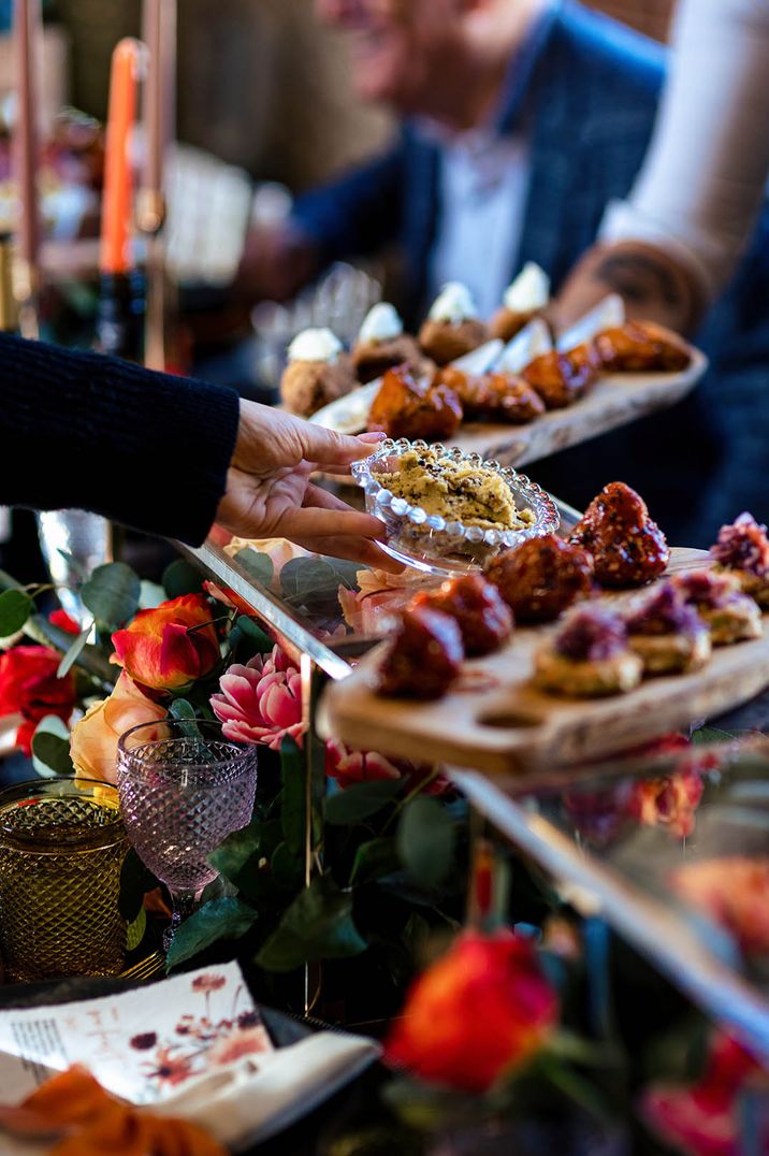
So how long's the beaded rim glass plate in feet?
0.4 feet
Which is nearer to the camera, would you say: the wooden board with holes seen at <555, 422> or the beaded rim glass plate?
The beaded rim glass plate
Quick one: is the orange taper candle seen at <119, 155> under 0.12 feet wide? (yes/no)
Yes
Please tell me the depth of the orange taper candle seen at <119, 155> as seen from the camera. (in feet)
5.4 feet
